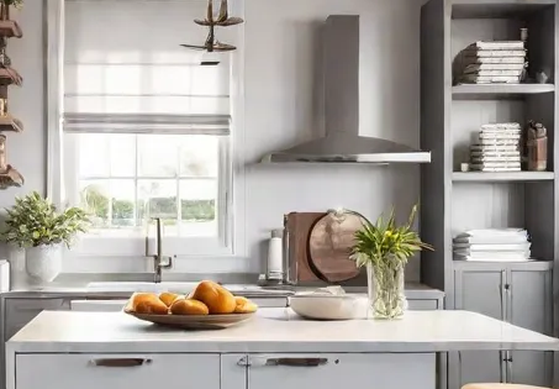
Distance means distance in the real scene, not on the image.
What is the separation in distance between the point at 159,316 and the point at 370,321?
763 millimetres

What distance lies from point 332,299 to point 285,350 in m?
0.51

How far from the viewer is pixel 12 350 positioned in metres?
2.94

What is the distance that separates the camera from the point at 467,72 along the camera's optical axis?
5285 mm

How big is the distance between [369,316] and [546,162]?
6.80 feet

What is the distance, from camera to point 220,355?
3.04 metres

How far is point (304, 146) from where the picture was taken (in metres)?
5.14

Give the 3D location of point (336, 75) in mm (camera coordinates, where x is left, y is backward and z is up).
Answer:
(-296, -5340, 627)

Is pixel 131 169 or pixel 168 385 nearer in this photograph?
pixel 168 385

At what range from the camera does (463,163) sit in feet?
18.0

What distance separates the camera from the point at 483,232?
5.26 meters

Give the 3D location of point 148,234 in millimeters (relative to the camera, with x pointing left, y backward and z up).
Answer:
(696, -5290, -210)

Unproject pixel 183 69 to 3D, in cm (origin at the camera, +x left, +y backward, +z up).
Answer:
(52, -537, 67)

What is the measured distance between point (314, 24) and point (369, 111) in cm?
56

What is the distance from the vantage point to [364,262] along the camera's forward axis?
11.3 ft

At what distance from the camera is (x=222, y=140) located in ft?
17.8

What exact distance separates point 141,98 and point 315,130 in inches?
37.7

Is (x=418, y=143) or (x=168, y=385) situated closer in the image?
(x=168, y=385)

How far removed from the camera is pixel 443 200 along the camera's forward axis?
5202mm

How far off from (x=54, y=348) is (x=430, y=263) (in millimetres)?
2832

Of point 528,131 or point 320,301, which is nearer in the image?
point 320,301
